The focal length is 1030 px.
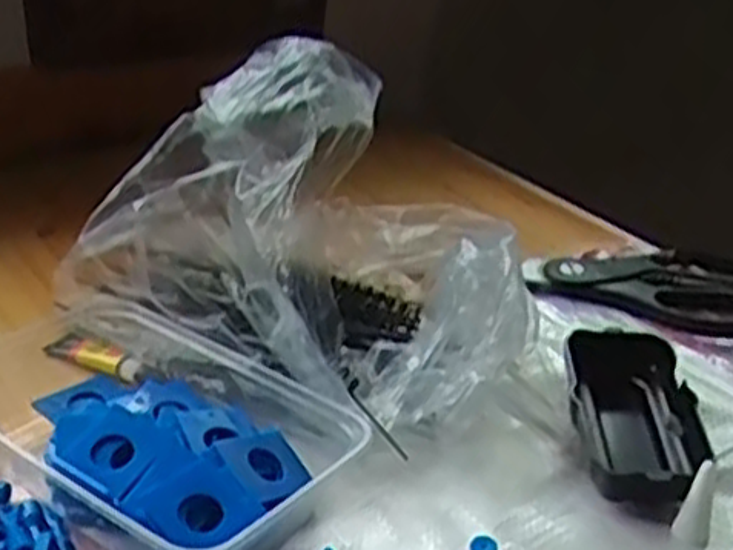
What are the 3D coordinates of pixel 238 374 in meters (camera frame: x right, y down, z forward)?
(-0.059, 0.046, 0.472)

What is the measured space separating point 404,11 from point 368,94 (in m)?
0.301

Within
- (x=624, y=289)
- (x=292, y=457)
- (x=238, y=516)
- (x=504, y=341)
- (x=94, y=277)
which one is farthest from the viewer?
(x=624, y=289)

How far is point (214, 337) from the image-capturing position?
0.486m

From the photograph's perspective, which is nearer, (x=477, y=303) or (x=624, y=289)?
(x=477, y=303)

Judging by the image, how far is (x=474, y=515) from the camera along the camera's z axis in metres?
0.439

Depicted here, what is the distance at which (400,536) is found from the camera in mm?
428

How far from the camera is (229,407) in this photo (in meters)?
0.475

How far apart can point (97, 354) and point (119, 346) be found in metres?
0.014

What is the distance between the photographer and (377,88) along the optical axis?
57.3 cm

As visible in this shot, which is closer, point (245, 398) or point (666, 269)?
point (245, 398)

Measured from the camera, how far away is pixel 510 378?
1.627 ft

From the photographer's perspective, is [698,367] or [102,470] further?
[698,367]

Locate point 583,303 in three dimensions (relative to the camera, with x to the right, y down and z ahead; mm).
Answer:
(129, 17, 621)

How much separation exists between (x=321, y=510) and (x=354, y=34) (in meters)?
0.523

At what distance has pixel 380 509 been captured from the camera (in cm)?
44.7

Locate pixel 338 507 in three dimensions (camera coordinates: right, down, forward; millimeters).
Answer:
(-12, 101, 447)

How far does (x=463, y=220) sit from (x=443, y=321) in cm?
8.1

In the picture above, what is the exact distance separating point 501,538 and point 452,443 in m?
0.058

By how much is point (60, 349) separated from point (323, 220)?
169 millimetres

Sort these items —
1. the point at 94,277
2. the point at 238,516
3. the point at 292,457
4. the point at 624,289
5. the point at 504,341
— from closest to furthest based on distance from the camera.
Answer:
the point at 238,516
the point at 292,457
the point at 504,341
the point at 94,277
the point at 624,289

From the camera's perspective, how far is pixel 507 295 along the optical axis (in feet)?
1.587

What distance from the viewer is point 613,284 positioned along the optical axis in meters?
0.633
